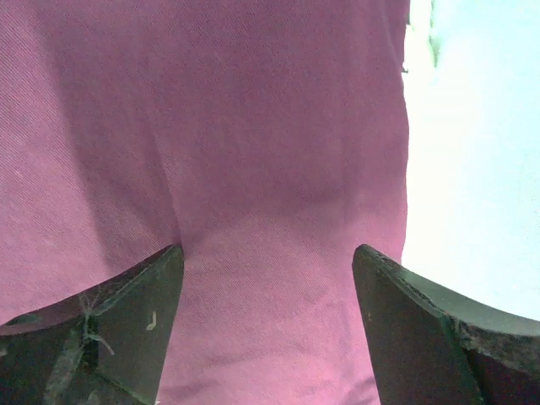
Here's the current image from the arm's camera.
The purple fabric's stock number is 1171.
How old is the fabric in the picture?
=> Can't tell from the photo.
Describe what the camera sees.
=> A purplish-maroon piece of fabric with soft folds fills most of the view. Two dark gripper fingers reach in from the bottom corners, and a pale, bluish-white surface shows along the right side.
In the actual world, the spot at (374, 298) is how far from the cloth at (203, 127)? A rough figure will do. Reply in plain English.
=> As the crow flies, the spot at (374, 298) to the cloth at (203, 127) is 3 inches.
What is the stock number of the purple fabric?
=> The purple fabric's stock number is 1171.
Say the depth of the spot at (236, 248). A rough figure will do. Reply in plain English.
=> The spot at (236, 248) has a depth from the camera of 6 inches.
camera to the cloth at (203, 127) distance pls
A rough figure will do. Reply in plain English.
=> The camera sees the cloth at (203, 127) at a depth of 6 inches.
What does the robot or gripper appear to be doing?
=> It seems to be handling or getting ready to grasp a piece of cloth, though the exact task isn't clear.
Estimate the camera's range to the spot at (169, 228). A rough figure will do. Reply in plain English.
=> The spot at (169, 228) has a depth from the camera of 6 inches.
